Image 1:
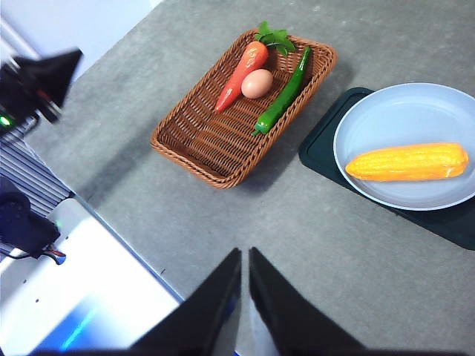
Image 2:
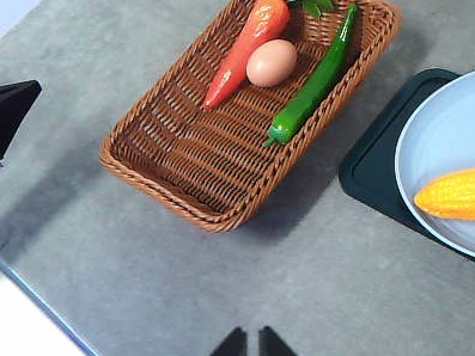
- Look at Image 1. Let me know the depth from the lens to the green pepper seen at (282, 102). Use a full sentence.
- Looking through the camera, the green pepper seen at (282, 102) is about 20.5 inches away.
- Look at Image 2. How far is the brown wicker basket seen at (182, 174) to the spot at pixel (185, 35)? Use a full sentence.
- In the real scene, the brown wicker basket seen at (182, 174) and the spot at pixel (185, 35) are separated by 8.9 inches, point to point.
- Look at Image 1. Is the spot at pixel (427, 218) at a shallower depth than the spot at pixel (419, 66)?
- yes
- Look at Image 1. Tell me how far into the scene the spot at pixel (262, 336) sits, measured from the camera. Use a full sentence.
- The spot at pixel (262, 336) appears at a camera distance of 3.6 inches.
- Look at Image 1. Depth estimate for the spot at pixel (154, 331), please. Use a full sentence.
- The range from the camera to the spot at pixel (154, 331) is 2.8 inches.
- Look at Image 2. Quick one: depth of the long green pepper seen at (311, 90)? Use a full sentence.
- From the look of it, the long green pepper seen at (311, 90) is 20.8 inches from the camera.
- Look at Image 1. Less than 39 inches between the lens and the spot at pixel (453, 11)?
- yes
